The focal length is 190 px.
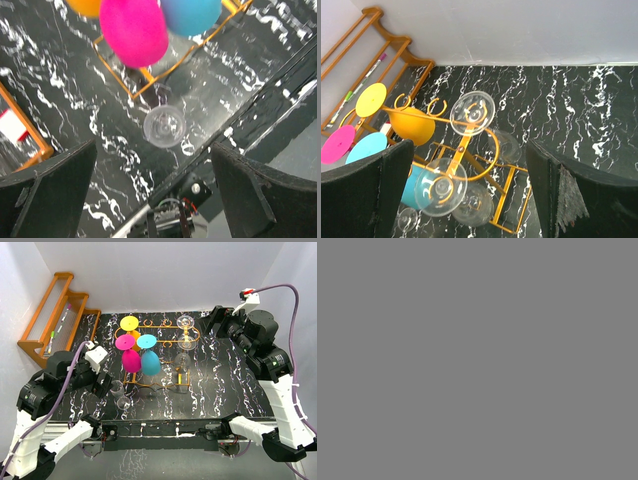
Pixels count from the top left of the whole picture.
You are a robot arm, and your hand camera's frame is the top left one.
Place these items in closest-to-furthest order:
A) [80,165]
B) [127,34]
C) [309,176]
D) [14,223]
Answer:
1. [14,223]
2. [80,165]
3. [127,34]
4. [309,176]

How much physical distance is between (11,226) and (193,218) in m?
0.44

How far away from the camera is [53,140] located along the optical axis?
18.30 inches

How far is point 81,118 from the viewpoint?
464mm

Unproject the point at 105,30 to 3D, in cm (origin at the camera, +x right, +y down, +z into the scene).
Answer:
(-5.7, -10.4, 22.3)

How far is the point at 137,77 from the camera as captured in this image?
462mm

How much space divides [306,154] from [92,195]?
19.49 inches

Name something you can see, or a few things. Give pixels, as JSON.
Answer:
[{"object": "clear wine glass", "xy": [164, 127]}]

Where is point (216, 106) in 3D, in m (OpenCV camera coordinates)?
(0.141, -0.031, 0.448)

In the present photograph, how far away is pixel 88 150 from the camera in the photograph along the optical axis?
0.437 feet

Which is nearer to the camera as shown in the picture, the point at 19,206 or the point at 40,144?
the point at 19,206

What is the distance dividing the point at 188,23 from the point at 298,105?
13.71 inches

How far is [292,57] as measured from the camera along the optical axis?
44.4cm

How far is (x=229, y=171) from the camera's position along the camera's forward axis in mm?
112

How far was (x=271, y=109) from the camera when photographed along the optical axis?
0.44m

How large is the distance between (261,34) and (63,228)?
527 mm

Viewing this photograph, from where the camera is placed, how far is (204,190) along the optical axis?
438mm
